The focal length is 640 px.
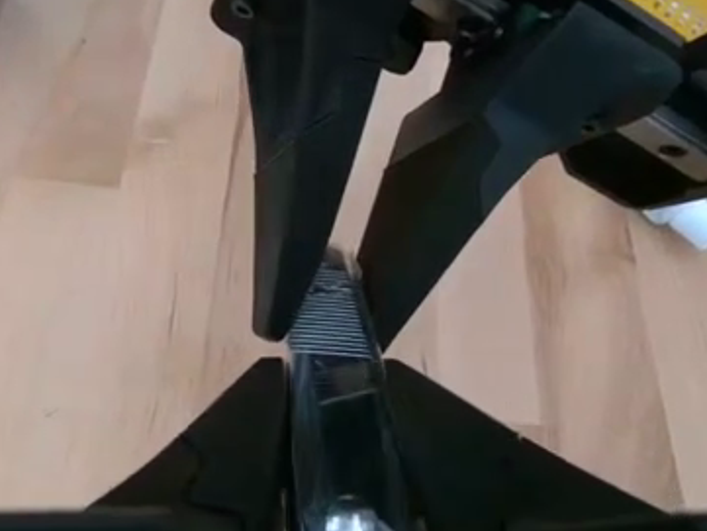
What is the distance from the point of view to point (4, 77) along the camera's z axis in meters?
0.280

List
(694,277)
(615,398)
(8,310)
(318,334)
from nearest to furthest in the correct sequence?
(318,334) → (8,310) → (615,398) → (694,277)

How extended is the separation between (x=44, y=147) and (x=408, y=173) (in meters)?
0.198

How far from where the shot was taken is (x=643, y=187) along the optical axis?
18.8 centimetres

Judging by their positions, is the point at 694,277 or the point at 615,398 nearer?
the point at 615,398

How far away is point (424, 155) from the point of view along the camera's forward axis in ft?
0.448

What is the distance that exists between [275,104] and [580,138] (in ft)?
0.197

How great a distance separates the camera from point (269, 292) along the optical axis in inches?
4.44

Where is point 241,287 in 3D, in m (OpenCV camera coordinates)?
(-0.046, 0.009, 0.254)

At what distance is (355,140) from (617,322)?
0.680 feet

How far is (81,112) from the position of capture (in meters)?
0.279

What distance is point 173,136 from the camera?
282 millimetres

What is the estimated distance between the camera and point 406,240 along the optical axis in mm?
123

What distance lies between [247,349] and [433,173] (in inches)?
5.41

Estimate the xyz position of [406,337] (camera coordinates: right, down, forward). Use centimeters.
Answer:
(2.0, 2.9, 25.9)

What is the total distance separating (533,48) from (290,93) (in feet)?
0.150

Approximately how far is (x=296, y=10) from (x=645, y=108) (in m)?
0.071

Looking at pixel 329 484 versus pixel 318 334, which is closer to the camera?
pixel 329 484

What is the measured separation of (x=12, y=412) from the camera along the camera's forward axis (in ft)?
0.698

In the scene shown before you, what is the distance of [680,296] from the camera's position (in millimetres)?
296

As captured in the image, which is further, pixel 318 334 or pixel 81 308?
pixel 81 308

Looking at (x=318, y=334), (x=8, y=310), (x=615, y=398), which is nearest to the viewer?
(x=318, y=334)

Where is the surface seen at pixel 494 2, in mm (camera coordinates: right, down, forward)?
(29, -56, 140)
